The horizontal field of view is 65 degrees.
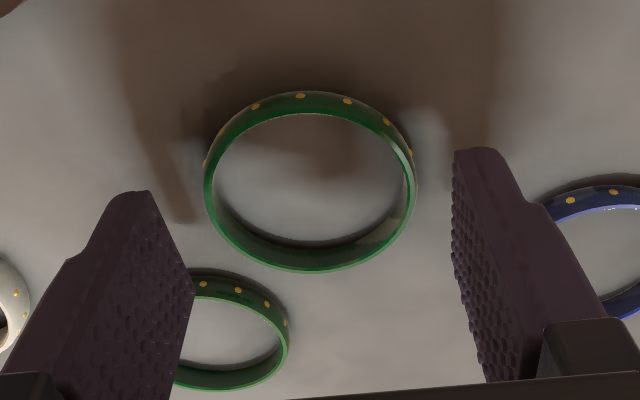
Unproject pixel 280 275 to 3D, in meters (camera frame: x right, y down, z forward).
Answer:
(-0.013, 0.026, 0.170)

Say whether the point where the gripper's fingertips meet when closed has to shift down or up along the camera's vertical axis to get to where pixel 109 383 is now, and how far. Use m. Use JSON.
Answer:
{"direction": "down", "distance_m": 0.028}

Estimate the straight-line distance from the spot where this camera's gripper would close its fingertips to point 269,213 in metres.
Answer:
0.026

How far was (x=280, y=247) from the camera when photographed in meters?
0.160

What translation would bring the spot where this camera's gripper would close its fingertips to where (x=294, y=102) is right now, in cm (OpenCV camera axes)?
(-0.4, -3.1, -1.0)

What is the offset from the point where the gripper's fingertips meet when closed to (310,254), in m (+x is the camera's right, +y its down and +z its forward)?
(0.000, 0.010, 0.029)

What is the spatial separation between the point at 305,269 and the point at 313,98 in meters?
0.057

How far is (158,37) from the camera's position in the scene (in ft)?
0.390

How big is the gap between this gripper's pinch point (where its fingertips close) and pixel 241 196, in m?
0.028

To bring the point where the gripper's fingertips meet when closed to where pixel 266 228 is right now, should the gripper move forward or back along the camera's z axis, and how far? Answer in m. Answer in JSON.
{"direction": "forward", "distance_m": 0.026}

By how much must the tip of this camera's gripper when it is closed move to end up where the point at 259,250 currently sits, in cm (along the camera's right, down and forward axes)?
(-1.6, 0.8, 2.4)

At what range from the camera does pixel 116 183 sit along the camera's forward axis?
0.146 metres

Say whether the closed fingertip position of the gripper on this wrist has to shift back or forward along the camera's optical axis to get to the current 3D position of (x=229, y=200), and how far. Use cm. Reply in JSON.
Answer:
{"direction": "forward", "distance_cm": 1.9}

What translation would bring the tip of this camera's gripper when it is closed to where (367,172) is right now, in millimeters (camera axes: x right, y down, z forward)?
(16, -15, 12)

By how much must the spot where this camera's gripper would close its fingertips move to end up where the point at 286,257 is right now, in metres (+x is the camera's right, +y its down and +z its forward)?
(-0.008, 0.011, 0.027)

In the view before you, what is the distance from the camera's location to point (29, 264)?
16.7 cm

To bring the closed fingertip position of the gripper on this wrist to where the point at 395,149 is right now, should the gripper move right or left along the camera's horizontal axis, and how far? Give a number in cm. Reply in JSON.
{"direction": "right", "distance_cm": 2.2}

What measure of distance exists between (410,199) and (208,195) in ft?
0.182

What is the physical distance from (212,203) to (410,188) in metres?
0.055

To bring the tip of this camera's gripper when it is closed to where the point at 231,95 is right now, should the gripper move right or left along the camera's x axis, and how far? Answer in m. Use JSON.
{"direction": "left", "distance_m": 0.020}
